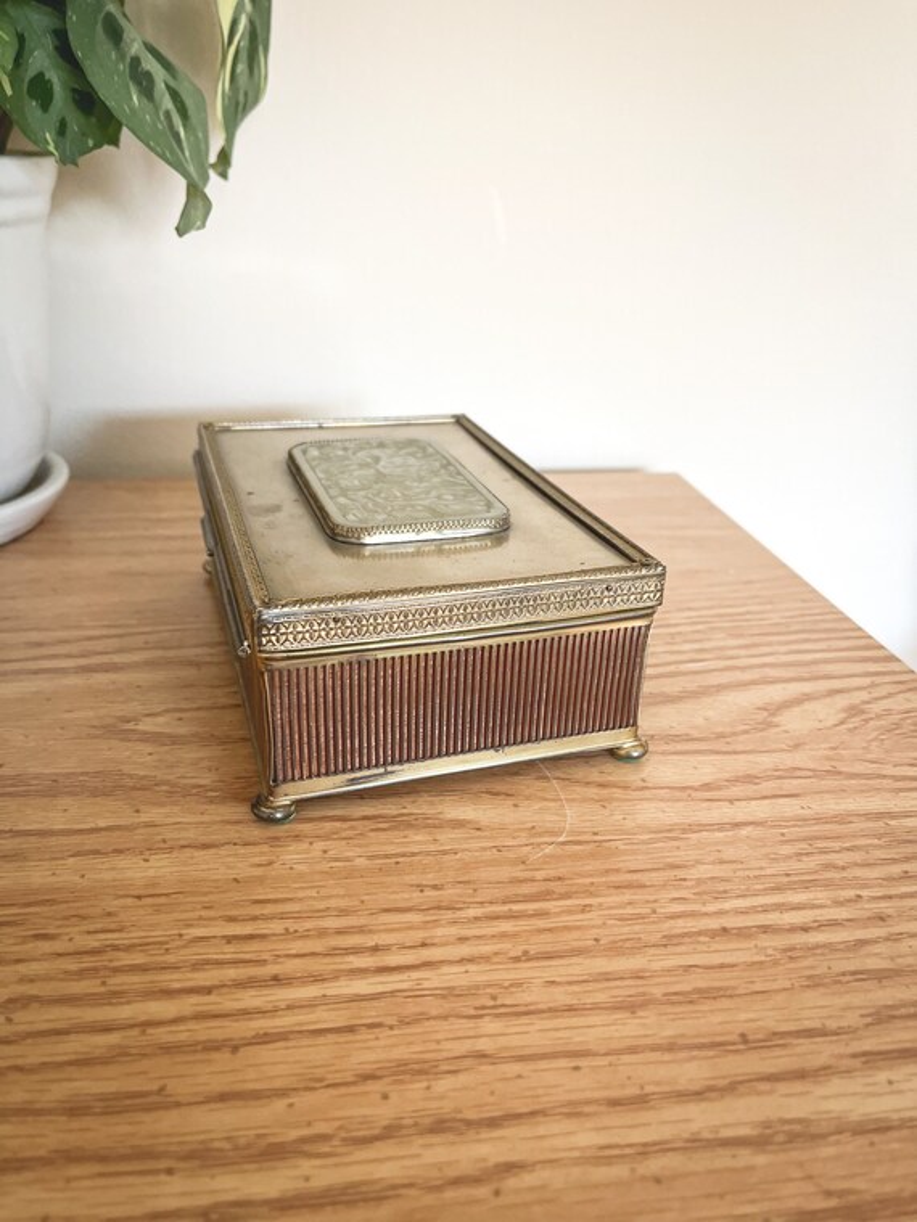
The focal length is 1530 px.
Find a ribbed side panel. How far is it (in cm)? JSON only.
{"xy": [452, 700], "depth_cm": 37.2}
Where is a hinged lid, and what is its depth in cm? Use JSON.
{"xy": [404, 571], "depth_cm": 37.1}
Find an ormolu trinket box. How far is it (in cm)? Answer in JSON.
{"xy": [415, 603], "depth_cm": 35.8}
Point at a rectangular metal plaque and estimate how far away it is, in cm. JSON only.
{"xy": [393, 491], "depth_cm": 41.4}
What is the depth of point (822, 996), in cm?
32.4
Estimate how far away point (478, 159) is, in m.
0.53
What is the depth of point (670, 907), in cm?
34.5
